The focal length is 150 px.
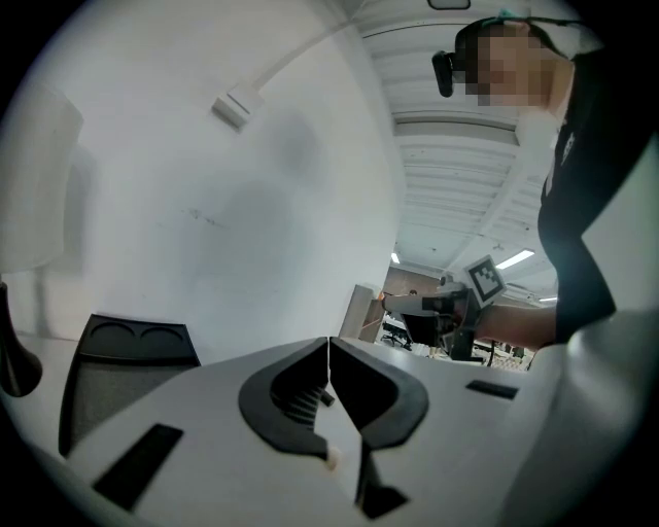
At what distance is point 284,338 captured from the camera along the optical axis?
578 mm

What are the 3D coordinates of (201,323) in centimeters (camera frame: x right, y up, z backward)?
(-31.1, -15.2, -30.3)

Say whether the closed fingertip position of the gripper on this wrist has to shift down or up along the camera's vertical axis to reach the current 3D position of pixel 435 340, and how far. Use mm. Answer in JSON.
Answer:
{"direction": "down", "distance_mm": 82}

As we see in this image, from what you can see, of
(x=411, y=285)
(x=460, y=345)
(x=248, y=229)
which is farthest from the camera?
(x=411, y=285)

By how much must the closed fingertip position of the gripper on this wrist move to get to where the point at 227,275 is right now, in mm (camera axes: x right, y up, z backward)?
(-261, 19, -238)

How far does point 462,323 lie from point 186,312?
528 mm

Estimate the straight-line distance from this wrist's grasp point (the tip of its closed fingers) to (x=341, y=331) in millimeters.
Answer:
1063

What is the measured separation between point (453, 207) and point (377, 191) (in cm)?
195.8

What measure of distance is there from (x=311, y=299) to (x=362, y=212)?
607mm

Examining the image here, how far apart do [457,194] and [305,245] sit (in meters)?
2.42

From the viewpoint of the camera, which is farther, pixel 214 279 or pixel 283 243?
pixel 283 243

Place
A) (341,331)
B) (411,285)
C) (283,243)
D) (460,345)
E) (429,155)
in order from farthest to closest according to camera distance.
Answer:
(411,285)
(429,155)
(341,331)
(283,243)
(460,345)

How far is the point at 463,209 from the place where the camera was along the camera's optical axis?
6.414 feet

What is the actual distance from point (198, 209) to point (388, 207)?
1470 mm

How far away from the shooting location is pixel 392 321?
353.2 cm

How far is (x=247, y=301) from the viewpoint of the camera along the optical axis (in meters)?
0.41

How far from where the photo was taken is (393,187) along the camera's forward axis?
142.8cm

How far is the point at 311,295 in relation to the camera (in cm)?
66.8

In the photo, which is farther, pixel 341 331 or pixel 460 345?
pixel 341 331

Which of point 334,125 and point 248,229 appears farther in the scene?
point 334,125

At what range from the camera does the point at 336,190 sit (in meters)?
0.65

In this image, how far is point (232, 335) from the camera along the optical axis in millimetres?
381

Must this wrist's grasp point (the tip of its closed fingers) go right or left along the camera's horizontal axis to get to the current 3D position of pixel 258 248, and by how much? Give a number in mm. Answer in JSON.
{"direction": "left", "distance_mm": 202}

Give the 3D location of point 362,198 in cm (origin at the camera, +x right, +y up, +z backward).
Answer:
(20.7, 38.4, -88.4)

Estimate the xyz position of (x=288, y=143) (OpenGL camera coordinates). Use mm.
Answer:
(-119, 356, -394)

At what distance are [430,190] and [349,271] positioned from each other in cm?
202.2

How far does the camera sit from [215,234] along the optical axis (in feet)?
1.00
